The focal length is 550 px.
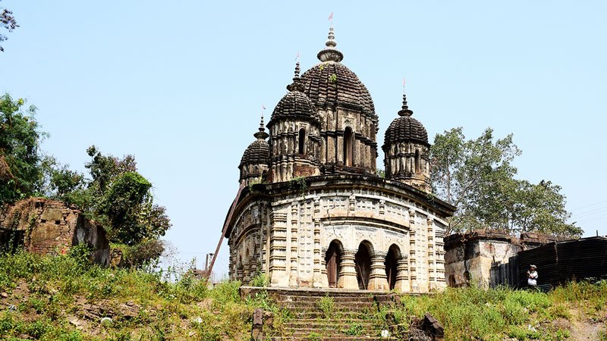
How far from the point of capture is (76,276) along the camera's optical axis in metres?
13.7

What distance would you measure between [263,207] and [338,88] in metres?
7.01

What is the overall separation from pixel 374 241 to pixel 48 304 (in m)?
11.5

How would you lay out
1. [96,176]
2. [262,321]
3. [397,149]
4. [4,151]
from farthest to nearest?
[96,176]
[397,149]
[4,151]
[262,321]

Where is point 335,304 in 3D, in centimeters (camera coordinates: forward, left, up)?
(1492, -87, -362)

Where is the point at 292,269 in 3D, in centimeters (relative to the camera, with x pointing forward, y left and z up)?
(1903, 38, -341)

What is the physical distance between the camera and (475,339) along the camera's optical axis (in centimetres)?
1282

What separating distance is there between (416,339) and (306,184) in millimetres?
8168

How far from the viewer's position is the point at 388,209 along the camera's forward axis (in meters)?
20.6

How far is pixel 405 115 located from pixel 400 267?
8.59m

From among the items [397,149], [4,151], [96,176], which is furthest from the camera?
[96,176]

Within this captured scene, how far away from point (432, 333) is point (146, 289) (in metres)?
6.93

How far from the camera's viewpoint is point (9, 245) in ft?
51.1

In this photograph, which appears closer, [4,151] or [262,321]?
[262,321]

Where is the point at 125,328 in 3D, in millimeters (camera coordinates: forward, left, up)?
(11883, 3829, -3405)

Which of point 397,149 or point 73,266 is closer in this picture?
point 73,266

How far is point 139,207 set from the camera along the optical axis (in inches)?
1139

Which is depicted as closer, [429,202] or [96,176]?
[429,202]

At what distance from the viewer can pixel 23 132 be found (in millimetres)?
20375

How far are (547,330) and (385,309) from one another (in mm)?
3967

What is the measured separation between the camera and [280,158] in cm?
2127

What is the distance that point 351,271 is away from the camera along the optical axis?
1953cm

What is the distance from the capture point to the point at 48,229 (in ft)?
52.7
